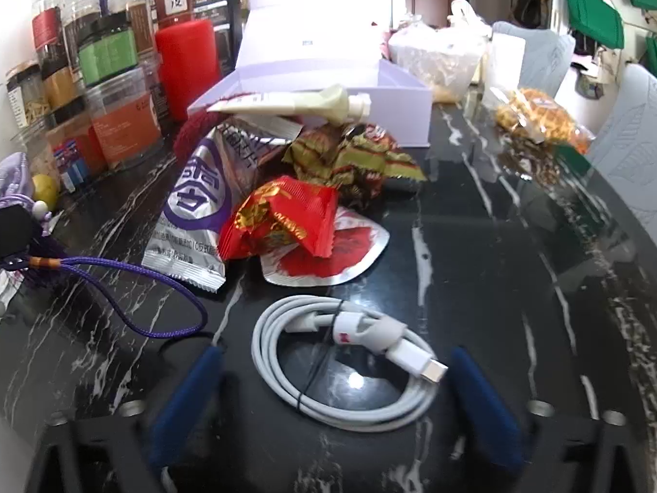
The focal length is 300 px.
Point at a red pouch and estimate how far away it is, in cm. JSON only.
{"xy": [287, 211], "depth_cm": 13.3}
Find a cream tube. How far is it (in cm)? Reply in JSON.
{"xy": [330, 103], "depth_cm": 16.1}
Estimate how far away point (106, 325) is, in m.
0.13
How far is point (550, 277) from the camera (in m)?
0.15
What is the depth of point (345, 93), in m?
0.17
